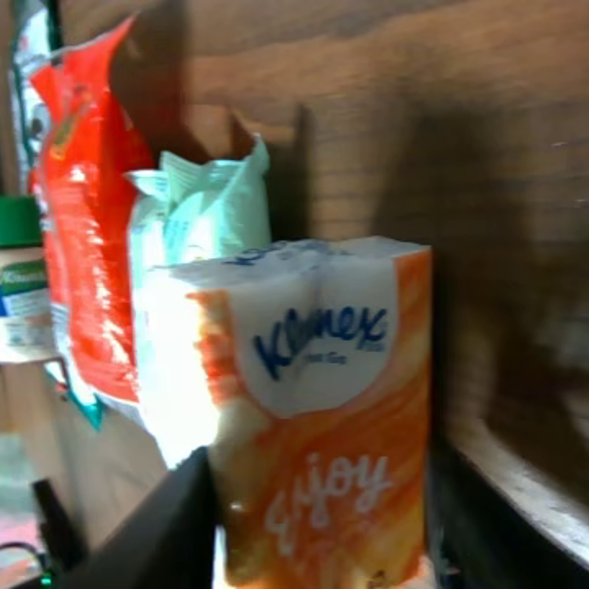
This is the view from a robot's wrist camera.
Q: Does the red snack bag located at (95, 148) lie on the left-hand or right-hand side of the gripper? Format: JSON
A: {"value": "left"}
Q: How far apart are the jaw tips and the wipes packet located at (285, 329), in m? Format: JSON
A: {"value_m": 0.034}
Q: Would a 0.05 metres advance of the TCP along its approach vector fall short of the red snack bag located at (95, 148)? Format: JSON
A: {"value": true}
